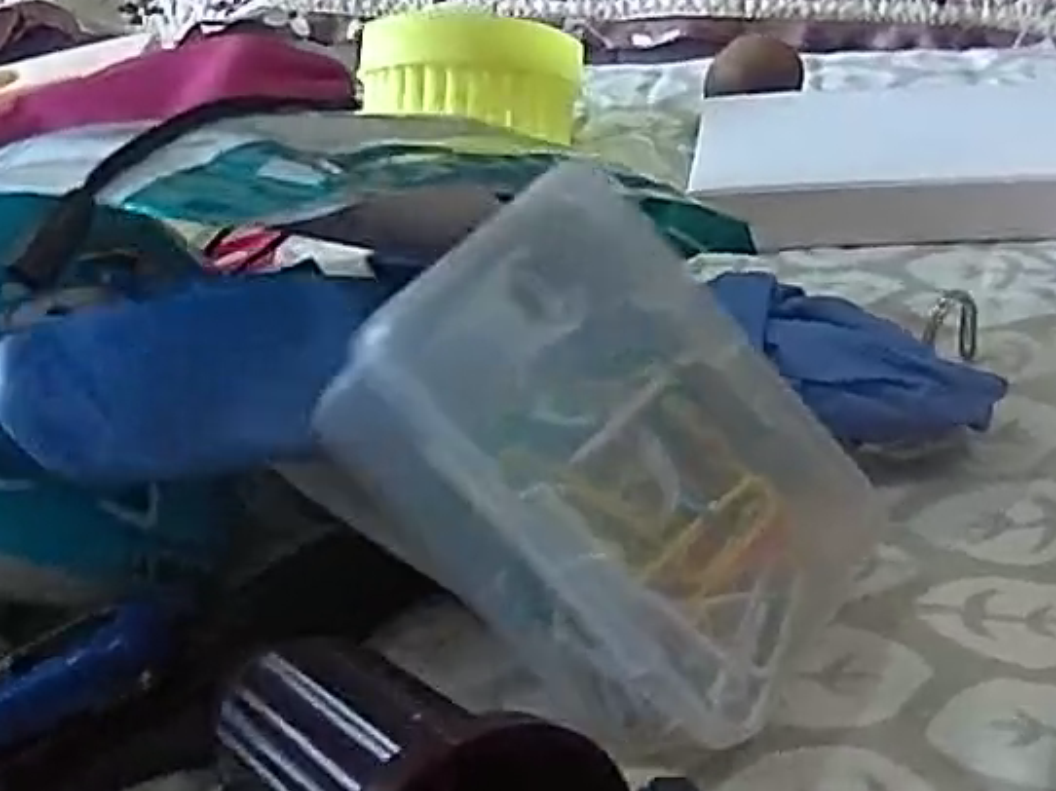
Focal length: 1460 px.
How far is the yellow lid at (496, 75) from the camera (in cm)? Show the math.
Actual span ≈ 5.5 cm
Edge pixels: (362, 50), (586, 92)
Apparent span = √((586 - 362)² + (92 - 50)²) = 228 px
Depth = focal length · actual span / apparent span = 1460 · 5.5 / 228 = 35.2 cm
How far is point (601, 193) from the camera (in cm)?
19.3
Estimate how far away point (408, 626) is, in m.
0.208
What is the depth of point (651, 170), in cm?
33.0
